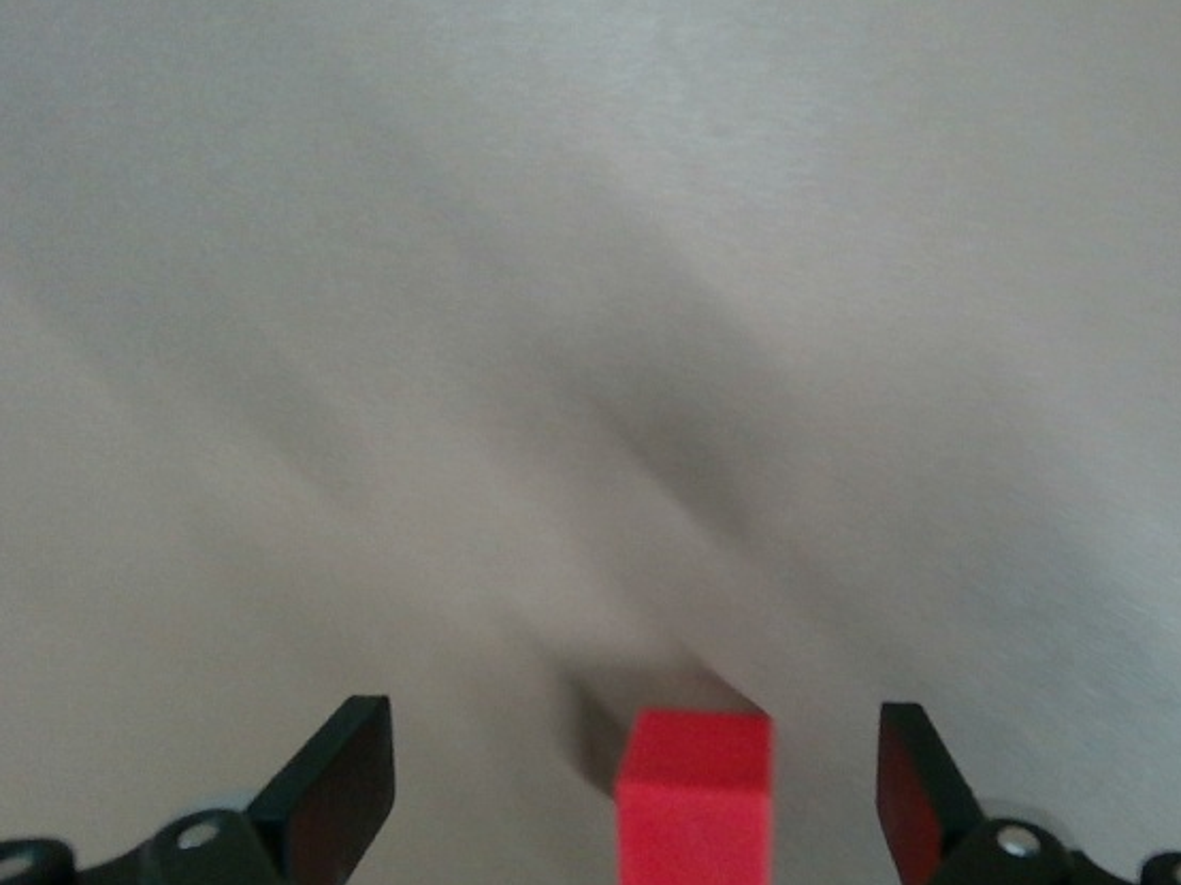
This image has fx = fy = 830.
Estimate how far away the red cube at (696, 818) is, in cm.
17.2
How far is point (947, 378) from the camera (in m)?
0.180
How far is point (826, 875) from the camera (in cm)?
20.5
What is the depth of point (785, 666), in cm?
19.6
